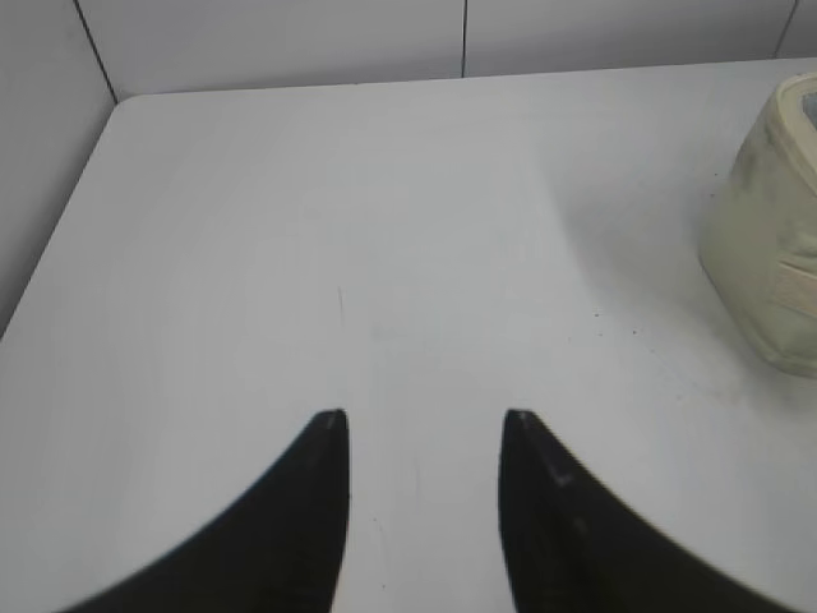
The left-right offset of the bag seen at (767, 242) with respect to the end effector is twenty-one centimetres right.
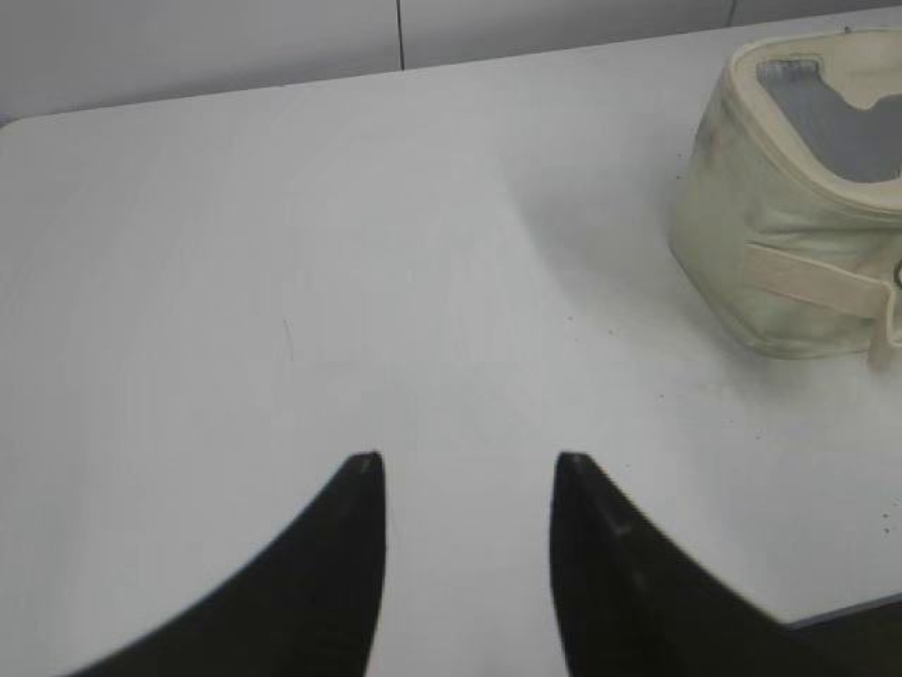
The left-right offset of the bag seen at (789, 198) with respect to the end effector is seventeen centimetres right.
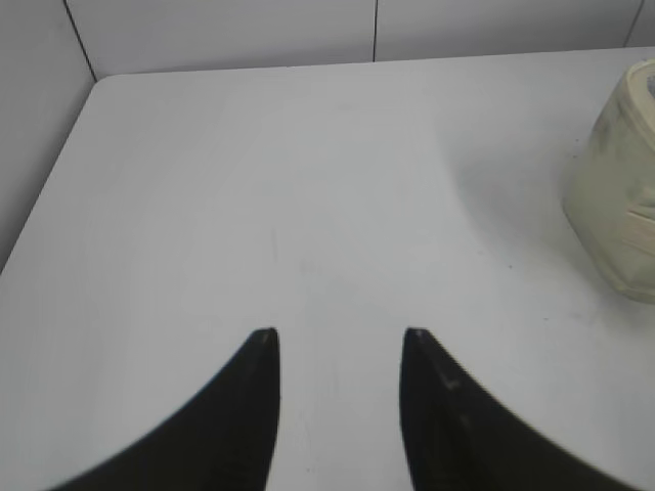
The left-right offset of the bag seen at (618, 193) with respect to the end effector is twenty-one centimetres right.
